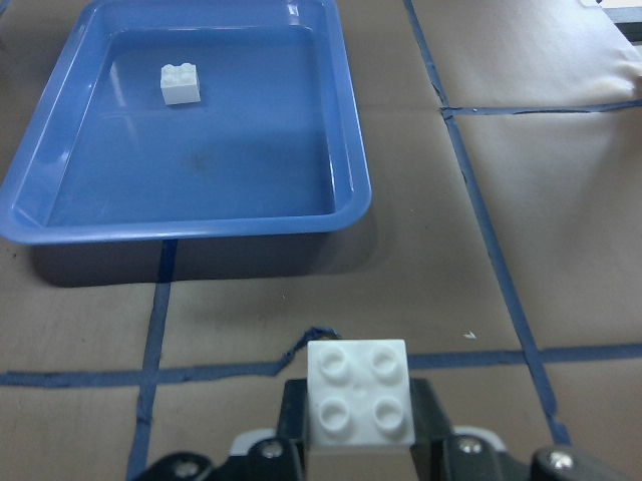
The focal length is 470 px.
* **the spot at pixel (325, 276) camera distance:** 32.6cm
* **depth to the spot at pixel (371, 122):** 43.0cm
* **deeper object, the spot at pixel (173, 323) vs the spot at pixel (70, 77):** the spot at pixel (70, 77)
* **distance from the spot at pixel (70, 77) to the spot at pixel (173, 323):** 26.9cm
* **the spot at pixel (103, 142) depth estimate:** 40.5cm
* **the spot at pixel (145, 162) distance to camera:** 39.1cm
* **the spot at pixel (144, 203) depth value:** 36.3cm
